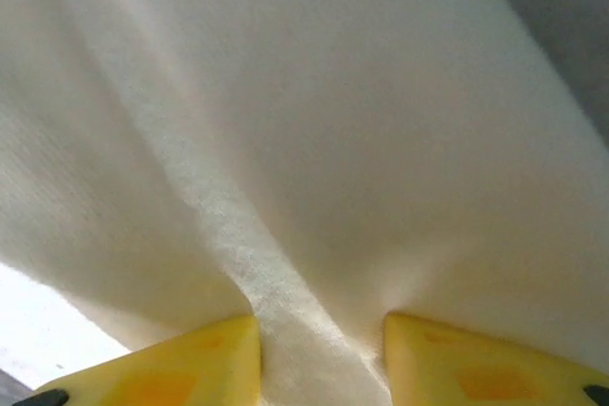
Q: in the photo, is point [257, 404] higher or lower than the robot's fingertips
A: Lower
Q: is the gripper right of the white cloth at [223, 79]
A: Yes
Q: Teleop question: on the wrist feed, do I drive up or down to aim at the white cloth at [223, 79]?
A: Up
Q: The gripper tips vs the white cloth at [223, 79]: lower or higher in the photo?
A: Lower
